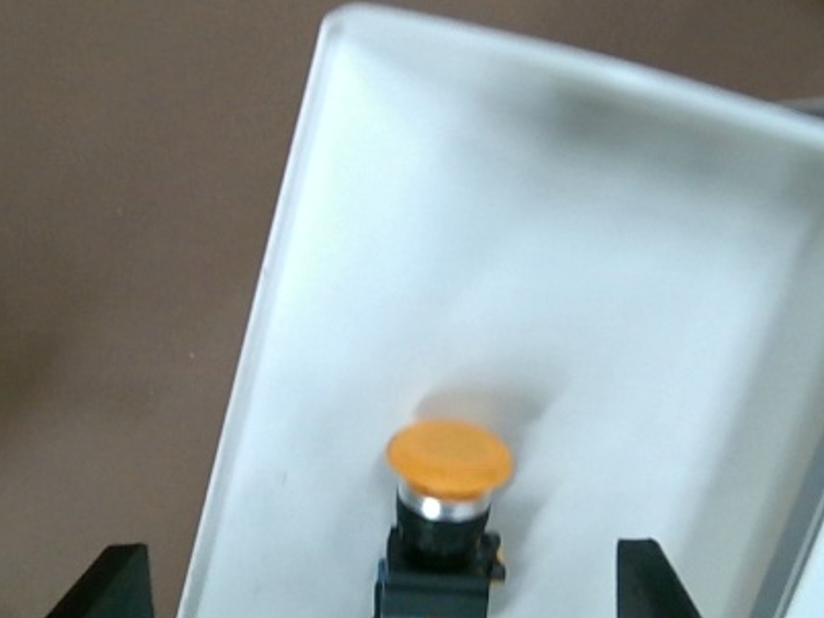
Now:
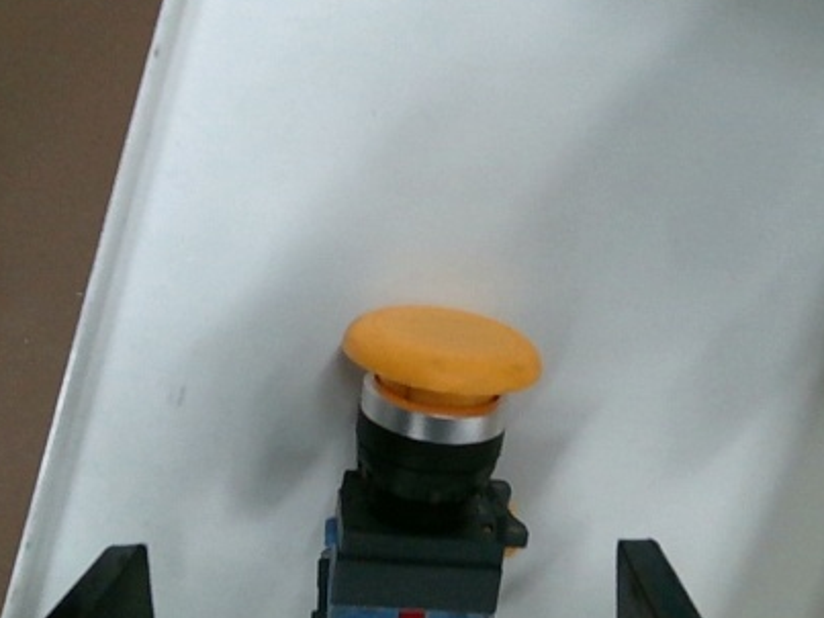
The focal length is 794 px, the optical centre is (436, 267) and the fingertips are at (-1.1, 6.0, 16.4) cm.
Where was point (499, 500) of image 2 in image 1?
[492, 546]
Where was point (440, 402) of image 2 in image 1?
[446, 493]
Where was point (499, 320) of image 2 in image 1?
[486, 432]
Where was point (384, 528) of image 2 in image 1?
[414, 568]
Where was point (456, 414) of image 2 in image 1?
[457, 499]
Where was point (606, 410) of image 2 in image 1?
[567, 481]
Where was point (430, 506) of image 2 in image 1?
[441, 556]
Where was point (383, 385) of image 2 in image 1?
[410, 483]
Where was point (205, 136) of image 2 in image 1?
[296, 318]
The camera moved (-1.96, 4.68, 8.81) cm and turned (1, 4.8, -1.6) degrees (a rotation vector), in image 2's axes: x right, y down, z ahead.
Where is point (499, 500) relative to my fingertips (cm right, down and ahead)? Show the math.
Match in image 1: (492, 546)
Lens distortion: small
With the camera's turn undone = (492, 546) rotated by (-1, -4.8, 1.6) degrees = (418, 562)
Shift in x = 418 - 499 = -81 px
Pixels from centre = 418 - 436 = -18 px
Depth = (focal length · move right - pixels from centre · move ahead) / shift = (794 · (-1.96) - (-18) · 8.81) / (-81) = (-1556.24 - (-158.58)) / (-81) = -1397.66 / (-81) = 17.3 cm
Right of the camera = (x - centre x) · depth / focal length = (499 - 436) · 17.3 / 794 = 1.4 cm
Down from the camera = (y - centre y) · depth / focal length = (500 - 267) · 17.3 / 794 = 5.1 cm
From the fingertips = (right, down, depth) - fingertips = (1.4, 5.1, 17.3) - (-1.1, 6.0, 16.4) = (2.5, -0.9, 0.9) cm
Between the fingers? maybe
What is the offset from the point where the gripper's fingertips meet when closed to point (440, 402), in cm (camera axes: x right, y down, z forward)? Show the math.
Match in image 1: (446, 493)
Lens distortion: small
With the camera's turn undone = (446, 493) rotated by (-1, -4.8, 1.6) degrees = (373, 508)
Shift in y = 508 - 402 = 106 px
Pixels from centre = 508 - 267 = 241 px
Depth = (focal length · move down - pixels from centre · move ahead) / shift = (794 · 4.68 - 241 · 8.81) / 106 = (3715.92 - 2123.21) / 106 = 1592.71 / 106 = 15.0 cm
Right of the camera = (x - centre x) · depth / focal length = (440 - 436) · 15.0 / 794 = 0.1 cm
Down from the camera = (y - centre y) · depth / focal length = (402 - 267) · 15.0 / 794 = 2.6 cm
From the fingertips = (right, down, depth) - fingertips = (0.1, 2.6, 15.0) - (-1.1, 6.0, 16.4) = (1.2, -3.4, -1.4) cm
Between the fingers? no
